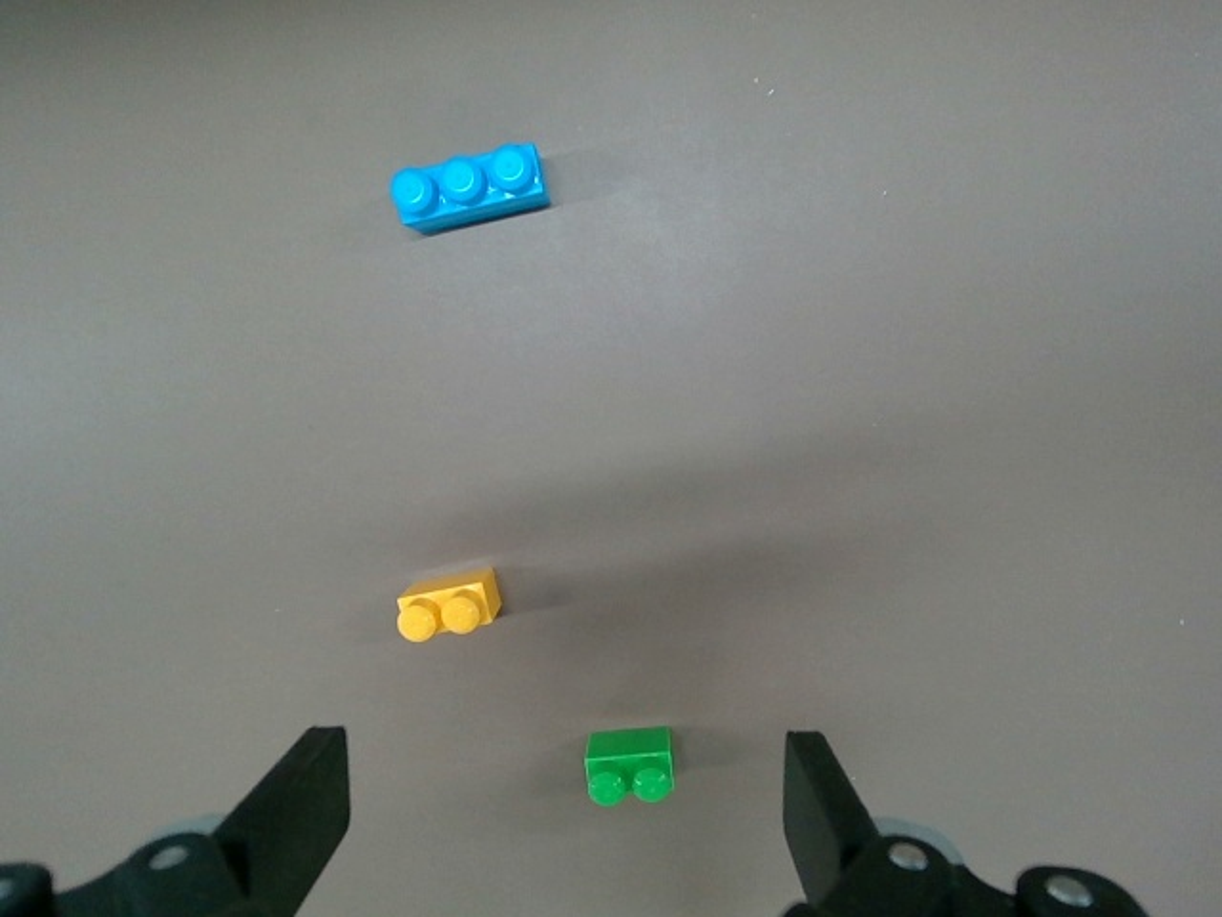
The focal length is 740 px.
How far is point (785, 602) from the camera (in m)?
0.550
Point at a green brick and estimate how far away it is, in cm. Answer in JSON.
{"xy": [625, 759], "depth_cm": 53.5}
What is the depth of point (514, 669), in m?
0.565
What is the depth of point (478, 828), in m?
0.588
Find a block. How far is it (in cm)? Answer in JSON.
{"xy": [485, 186], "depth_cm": 46.4}
